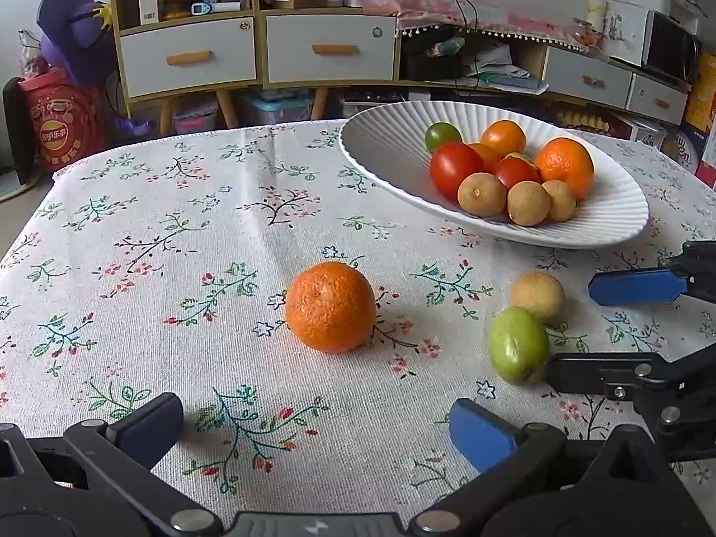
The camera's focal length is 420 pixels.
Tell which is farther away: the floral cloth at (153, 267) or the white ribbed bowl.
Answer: the white ribbed bowl
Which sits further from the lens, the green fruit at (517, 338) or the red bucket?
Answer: the red bucket
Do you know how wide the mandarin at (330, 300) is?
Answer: 35 millimetres
